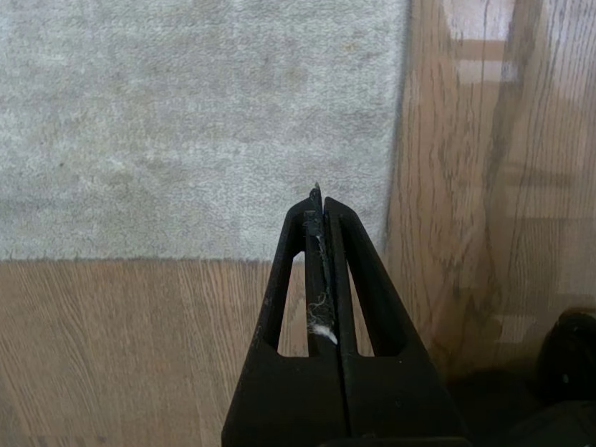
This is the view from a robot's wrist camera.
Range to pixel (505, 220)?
approximately 50.1 cm
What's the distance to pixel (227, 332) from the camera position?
approximately 55.1 cm
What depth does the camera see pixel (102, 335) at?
approximately 55.3 cm
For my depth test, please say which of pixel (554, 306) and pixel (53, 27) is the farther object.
pixel (554, 306)
